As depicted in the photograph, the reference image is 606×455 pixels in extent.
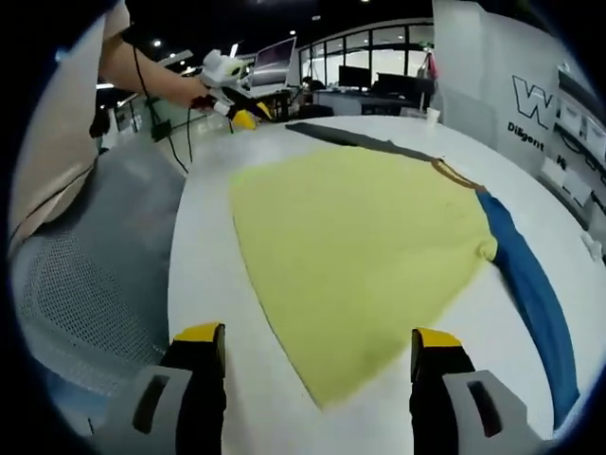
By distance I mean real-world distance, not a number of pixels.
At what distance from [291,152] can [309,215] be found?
0.230 meters

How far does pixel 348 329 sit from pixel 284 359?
2.12 inches

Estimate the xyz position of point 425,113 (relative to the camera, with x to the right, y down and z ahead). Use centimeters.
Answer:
(139.4, -155.9, 187.9)

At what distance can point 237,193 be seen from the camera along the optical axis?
0.289 meters

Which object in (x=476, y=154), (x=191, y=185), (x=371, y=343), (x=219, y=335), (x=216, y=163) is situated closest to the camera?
(x=219, y=335)

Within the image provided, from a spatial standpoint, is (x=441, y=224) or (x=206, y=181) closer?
(x=441, y=224)

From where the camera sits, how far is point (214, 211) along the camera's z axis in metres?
0.261

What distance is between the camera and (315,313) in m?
0.152

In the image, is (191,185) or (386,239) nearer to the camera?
(386,239)

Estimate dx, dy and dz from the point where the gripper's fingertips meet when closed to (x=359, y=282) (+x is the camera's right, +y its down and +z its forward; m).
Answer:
(0.028, -0.016, 0.045)

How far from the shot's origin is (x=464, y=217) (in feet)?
0.761

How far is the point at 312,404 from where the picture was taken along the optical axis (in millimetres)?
100

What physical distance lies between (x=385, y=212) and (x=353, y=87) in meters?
2.995

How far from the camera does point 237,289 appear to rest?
0.171 metres

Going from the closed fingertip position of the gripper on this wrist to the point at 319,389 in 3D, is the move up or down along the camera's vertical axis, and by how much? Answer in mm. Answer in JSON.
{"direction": "down", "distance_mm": 48}

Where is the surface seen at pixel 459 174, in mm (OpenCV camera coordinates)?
(315, -136, 337)

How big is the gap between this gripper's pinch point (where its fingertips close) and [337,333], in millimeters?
22

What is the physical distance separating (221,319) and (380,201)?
0.771 ft

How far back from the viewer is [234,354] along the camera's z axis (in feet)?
0.415

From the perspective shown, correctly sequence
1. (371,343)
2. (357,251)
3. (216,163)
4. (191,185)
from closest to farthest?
(371,343) → (357,251) → (191,185) → (216,163)

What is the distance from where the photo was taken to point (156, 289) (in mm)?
166

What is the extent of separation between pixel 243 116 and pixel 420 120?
900mm

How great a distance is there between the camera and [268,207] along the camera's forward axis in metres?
0.258

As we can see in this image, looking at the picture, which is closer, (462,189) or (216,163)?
(462,189)

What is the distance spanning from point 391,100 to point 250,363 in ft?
8.541

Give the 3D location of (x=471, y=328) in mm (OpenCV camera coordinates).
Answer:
(141, 82, 126)

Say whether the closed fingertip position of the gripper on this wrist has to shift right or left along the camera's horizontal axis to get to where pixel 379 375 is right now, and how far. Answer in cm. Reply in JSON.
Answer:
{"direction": "right", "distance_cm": 3.5}
